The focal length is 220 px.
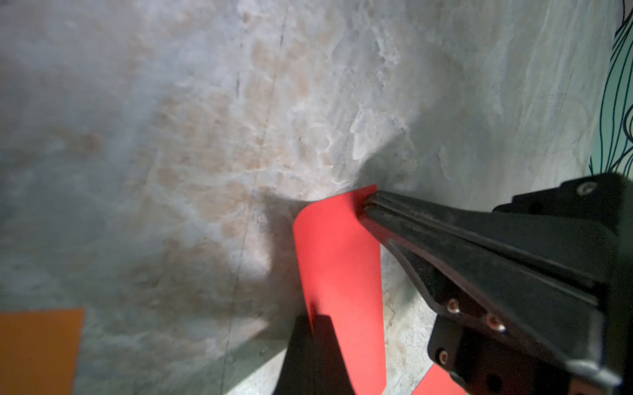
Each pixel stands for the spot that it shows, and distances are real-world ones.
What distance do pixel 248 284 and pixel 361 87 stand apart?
8.8cm

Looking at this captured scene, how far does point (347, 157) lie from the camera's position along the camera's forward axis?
9.7cm

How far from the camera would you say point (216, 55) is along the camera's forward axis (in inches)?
2.55

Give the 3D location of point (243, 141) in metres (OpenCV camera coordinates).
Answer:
(-0.023, -0.018, 0.073)

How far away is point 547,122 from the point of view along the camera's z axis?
22.8cm

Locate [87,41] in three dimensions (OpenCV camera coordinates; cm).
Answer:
(-5.2, -3.5, 5.1)

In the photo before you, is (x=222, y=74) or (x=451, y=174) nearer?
(x=222, y=74)

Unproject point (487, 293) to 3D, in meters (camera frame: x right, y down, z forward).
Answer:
(0.058, 0.029, 0.074)

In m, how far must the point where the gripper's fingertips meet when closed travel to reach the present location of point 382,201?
0.060

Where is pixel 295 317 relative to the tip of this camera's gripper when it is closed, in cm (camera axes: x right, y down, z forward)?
(-0.7, -0.3, 0.1)

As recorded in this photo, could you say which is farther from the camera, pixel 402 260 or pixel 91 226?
pixel 402 260

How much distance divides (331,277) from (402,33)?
10.9 cm

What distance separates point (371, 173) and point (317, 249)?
1.66 inches

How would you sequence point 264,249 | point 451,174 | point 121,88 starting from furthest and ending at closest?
point 451,174 > point 264,249 > point 121,88

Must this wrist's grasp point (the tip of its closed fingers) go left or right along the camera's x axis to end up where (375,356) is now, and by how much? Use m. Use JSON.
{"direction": "right", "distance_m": 0.038}

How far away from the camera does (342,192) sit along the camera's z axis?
0.323 feet

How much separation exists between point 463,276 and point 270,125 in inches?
3.30

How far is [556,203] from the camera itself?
0.094 m

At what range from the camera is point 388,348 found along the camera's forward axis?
141 millimetres

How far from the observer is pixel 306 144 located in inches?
3.35

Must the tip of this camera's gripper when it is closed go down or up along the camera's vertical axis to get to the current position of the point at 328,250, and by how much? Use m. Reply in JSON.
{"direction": "up", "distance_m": 0.030}

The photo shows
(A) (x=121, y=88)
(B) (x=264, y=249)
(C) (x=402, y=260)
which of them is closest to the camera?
(A) (x=121, y=88)

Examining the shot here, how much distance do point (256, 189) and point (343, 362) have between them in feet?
0.195

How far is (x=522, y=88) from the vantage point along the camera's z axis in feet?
0.596

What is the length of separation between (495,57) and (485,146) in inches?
2.19

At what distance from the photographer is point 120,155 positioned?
0.188 ft

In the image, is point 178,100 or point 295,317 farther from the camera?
point 295,317
